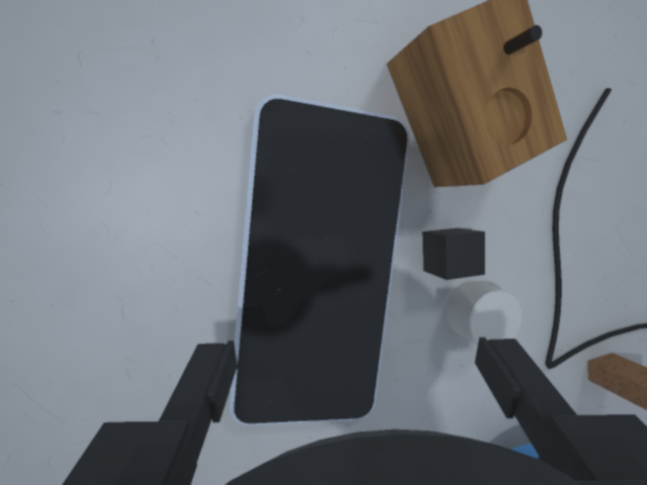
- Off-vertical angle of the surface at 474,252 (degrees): 90
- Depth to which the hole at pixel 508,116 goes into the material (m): 0.004
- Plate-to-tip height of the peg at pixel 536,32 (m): 0.013
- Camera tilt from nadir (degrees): 16
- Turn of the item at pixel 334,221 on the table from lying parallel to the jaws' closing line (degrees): 83
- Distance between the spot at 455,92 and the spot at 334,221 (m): 0.071
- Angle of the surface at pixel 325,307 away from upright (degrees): 90
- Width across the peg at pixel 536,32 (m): 0.005
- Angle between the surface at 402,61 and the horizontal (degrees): 90
